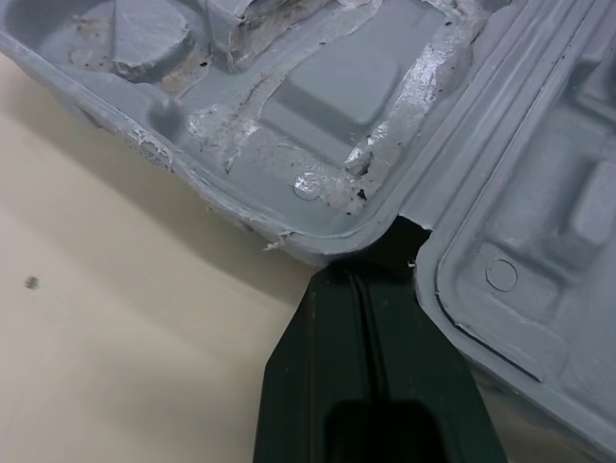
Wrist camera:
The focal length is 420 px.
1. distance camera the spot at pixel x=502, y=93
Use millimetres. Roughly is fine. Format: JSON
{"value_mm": 103}
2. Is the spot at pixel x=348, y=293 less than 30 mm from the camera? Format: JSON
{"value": false}
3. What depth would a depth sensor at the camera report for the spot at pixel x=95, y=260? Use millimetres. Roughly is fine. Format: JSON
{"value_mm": 124}
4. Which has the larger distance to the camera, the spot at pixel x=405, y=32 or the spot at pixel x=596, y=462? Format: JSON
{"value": "spot at pixel x=405, y=32"}
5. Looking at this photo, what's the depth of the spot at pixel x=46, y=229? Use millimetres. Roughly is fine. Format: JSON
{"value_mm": 129}
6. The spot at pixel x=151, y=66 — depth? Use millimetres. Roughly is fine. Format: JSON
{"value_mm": 115}
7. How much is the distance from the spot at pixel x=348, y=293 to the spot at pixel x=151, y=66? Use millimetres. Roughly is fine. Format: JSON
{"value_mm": 85}
